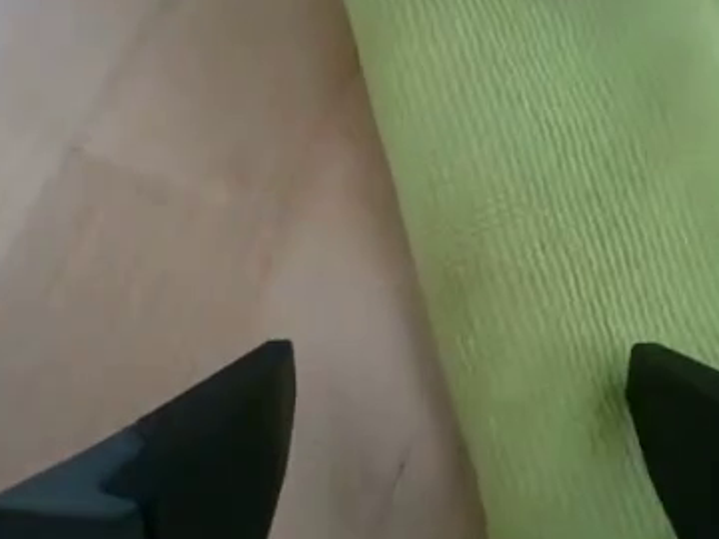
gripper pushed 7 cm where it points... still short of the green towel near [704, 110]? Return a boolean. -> false
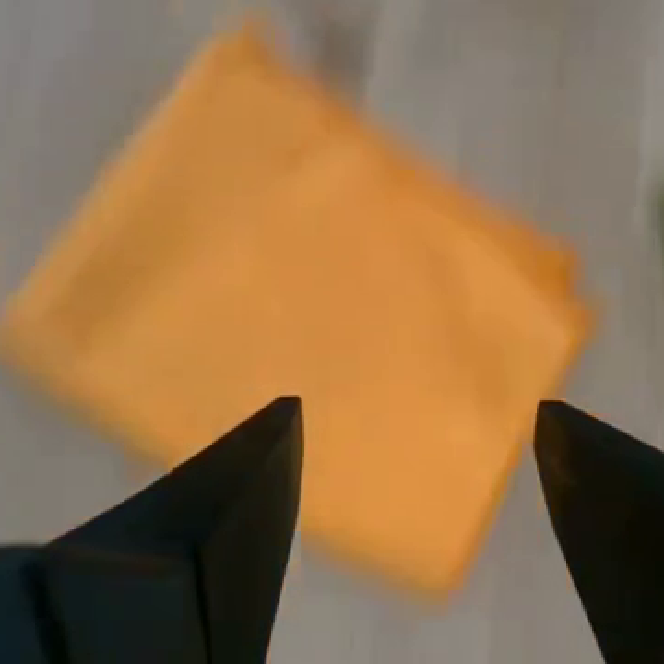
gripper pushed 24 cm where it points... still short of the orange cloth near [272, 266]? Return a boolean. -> false
